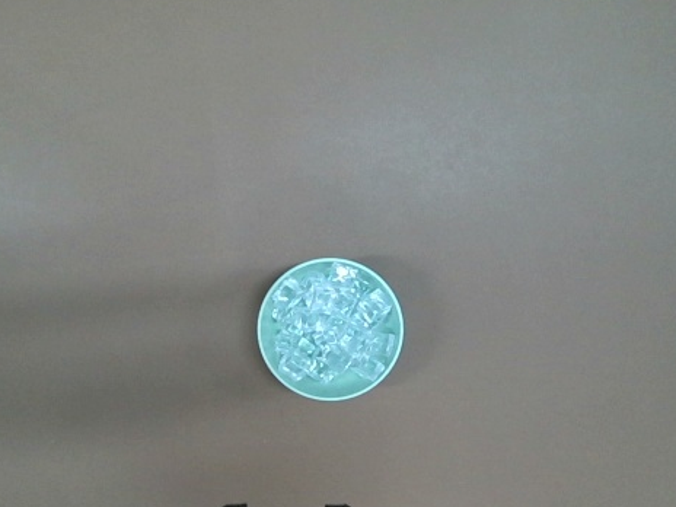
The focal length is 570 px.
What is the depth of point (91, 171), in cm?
54.5
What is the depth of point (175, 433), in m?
0.602
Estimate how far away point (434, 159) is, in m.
0.535
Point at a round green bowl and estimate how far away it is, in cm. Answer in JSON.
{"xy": [350, 385], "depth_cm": 53.9}
